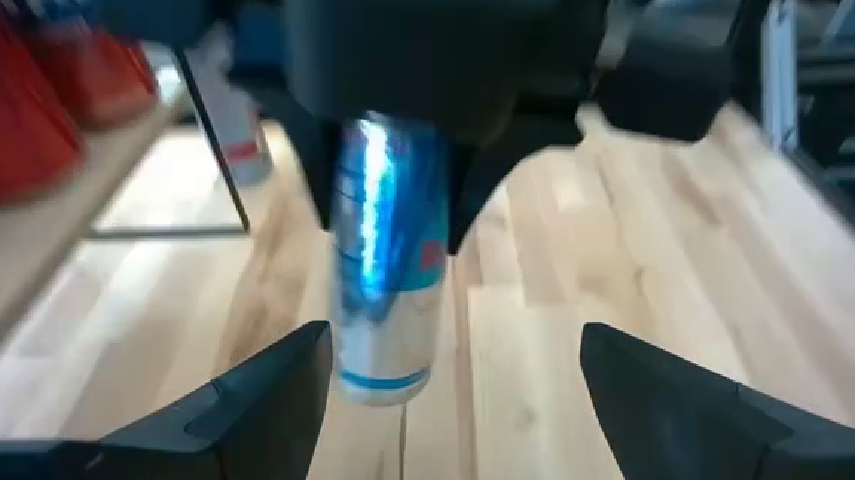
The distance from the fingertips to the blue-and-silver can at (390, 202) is 8 cm.
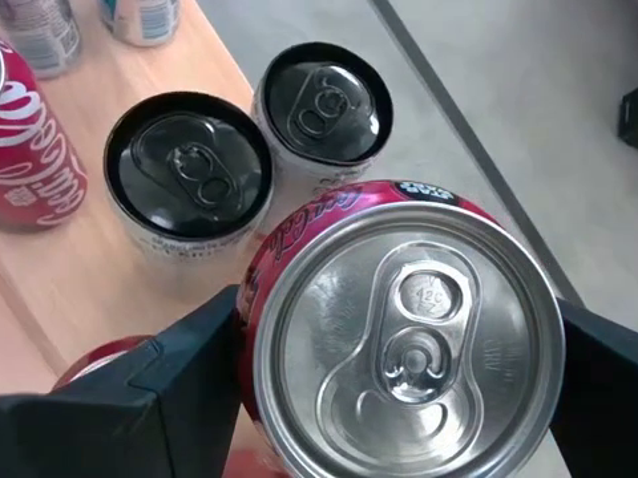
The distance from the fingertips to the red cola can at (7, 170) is 18 cm.
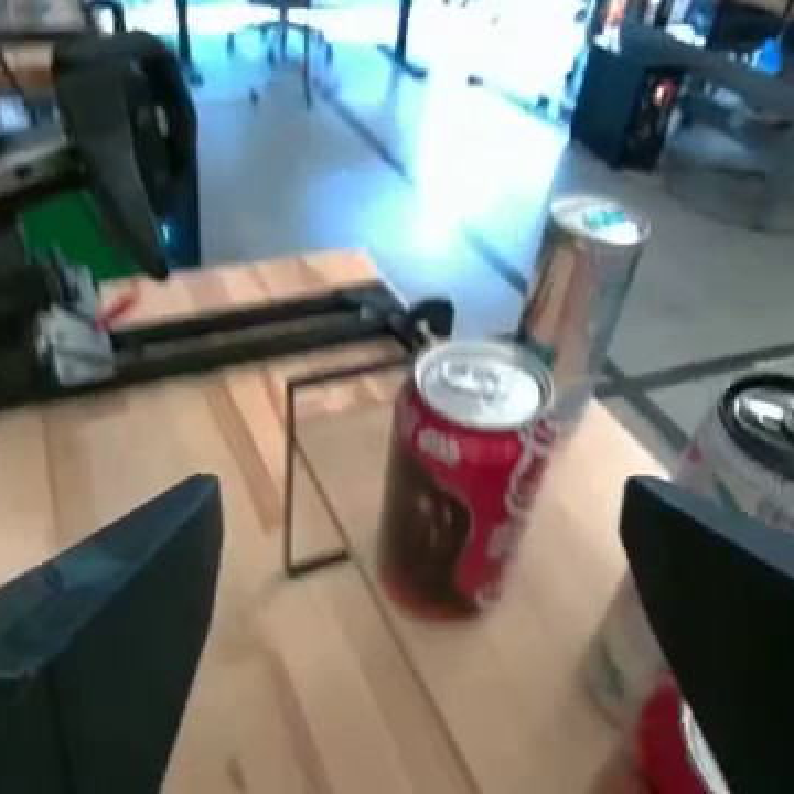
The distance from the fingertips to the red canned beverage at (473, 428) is 15 cm.
